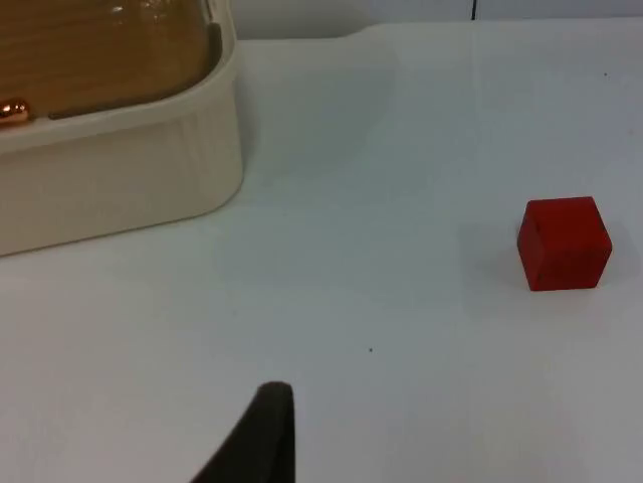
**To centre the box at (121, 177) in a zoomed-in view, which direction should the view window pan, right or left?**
Left.

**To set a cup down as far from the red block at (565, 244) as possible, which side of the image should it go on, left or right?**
Left.

